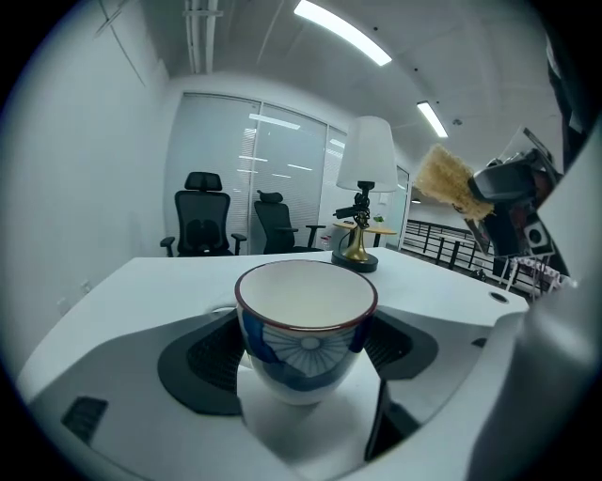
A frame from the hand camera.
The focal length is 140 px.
how far away is the cup at (306, 330) from the camera in this shot
[m]
=> Maybe 0.059m.
Find the distance between point (229, 186) and the cup at (306, 330). [m]
=> Estimated: 1.965m.
How much distance separates the camera from point (229, 186), in m?
=> It's roughly 1.627m from the lens.
How far away does point (219, 273) sit from the point where this was shot, in m?
=> Its depth is about 0.266m.
How far from the camera would you say point (399, 292) is, in m?
=> 0.249m.
